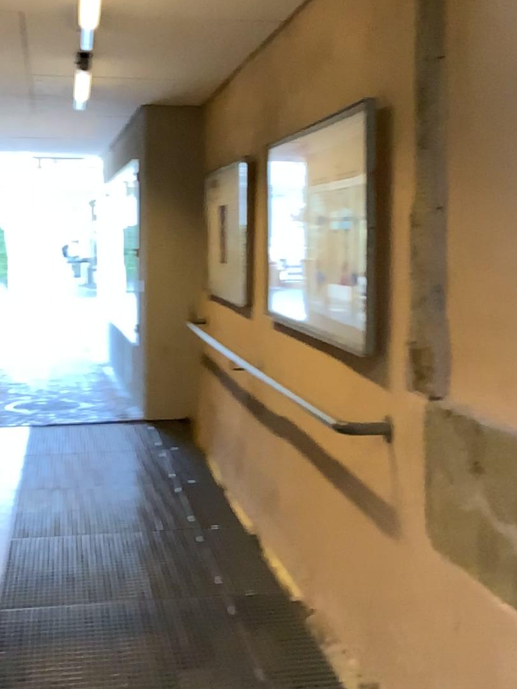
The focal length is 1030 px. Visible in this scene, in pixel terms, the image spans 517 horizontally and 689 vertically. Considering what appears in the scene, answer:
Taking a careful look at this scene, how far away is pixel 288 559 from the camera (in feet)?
15.0

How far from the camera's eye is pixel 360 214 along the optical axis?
3.61 meters

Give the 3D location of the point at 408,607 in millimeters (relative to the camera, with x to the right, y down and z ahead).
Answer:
(462, 805, 3245)

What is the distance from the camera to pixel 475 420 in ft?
9.24

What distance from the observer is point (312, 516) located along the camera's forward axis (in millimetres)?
4303

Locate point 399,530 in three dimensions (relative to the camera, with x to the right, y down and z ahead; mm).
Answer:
(449, 593, 3349)

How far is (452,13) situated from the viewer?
2.92 meters

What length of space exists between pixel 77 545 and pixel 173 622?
1079 millimetres

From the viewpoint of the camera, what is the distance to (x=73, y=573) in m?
4.62

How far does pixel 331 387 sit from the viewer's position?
160 inches

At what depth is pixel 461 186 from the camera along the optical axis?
291cm

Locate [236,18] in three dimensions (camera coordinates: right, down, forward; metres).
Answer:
(-0.11, -1.56, 4.78)

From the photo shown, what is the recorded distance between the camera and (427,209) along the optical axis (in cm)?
313
